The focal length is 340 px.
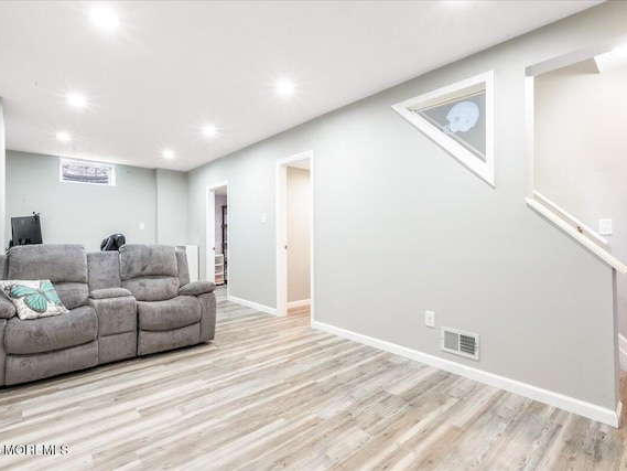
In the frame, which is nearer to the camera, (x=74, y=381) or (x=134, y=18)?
(x=134, y=18)

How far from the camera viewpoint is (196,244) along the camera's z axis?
6.58 meters

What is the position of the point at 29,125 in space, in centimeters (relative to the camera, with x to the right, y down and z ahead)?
(-348, -135, 416)

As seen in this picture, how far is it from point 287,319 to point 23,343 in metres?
2.64

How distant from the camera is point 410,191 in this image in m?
3.05

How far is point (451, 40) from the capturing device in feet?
8.06

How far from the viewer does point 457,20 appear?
2243mm

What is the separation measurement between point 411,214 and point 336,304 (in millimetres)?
1355

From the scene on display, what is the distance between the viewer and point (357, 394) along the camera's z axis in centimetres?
240

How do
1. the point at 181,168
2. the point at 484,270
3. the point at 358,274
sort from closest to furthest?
1. the point at 484,270
2. the point at 358,274
3. the point at 181,168

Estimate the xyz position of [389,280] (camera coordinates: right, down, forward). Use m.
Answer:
(0.72, 0.43, 3.23)

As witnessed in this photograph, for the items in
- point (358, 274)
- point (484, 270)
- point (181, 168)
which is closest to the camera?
point (484, 270)

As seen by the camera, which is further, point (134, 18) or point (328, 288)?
point (328, 288)

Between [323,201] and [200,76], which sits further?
[323,201]

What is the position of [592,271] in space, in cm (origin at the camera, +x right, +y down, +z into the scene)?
(173, 23, 212)

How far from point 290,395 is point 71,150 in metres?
5.29

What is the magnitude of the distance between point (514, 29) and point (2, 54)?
12.3ft

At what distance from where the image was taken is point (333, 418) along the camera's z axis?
210 cm

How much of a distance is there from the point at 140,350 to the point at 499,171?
131 inches

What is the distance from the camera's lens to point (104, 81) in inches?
119

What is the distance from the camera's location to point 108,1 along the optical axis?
2.05 metres

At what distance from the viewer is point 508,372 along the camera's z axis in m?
2.46

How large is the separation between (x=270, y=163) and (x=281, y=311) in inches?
78.9
